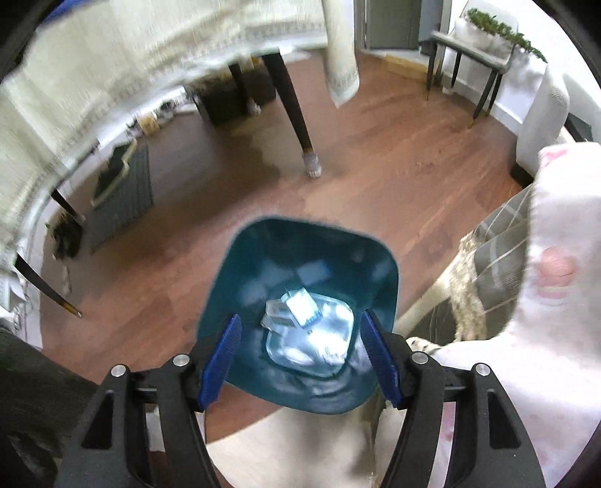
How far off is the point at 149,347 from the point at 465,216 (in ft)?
3.49

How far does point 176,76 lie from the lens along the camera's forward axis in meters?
0.24

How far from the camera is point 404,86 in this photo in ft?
3.32

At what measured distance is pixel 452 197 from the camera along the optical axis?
0.64m

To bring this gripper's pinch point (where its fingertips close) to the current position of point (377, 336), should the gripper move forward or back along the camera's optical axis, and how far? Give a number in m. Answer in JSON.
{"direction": "back", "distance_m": 0.036}

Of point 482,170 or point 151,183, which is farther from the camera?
point 151,183

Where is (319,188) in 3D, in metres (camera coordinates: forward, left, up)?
(0.697, -0.059, 0.202)

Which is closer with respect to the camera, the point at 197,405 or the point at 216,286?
the point at 197,405

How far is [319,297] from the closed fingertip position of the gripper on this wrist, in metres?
0.41

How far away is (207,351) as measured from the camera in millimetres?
81

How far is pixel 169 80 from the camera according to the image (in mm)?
236

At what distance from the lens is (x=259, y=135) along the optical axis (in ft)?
2.81

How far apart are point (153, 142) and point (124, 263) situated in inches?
29.51

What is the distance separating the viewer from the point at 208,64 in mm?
256

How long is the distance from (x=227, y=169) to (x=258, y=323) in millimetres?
580

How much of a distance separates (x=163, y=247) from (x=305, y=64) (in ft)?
5.17

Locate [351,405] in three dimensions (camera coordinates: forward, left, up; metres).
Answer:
(0.215, -0.058, -0.173)

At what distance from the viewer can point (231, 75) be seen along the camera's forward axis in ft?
2.46

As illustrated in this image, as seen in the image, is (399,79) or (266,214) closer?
(266,214)

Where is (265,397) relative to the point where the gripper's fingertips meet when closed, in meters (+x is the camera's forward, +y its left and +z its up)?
(0.090, 0.040, -0.125)

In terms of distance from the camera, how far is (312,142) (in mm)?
802

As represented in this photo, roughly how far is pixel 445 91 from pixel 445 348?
166.1cm

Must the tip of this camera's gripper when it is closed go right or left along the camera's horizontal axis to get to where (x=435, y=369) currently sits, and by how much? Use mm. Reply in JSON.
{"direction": "right", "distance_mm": 48}

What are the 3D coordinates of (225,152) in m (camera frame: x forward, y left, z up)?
(0.830, 0.300, 0.402)

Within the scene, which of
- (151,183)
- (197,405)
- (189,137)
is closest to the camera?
(197,405)

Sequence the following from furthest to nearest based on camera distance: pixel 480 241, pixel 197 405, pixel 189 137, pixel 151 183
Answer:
pixel 189 137, pixel 151 183, pixel 480 241, pixel 197 405

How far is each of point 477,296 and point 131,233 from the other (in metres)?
0.99
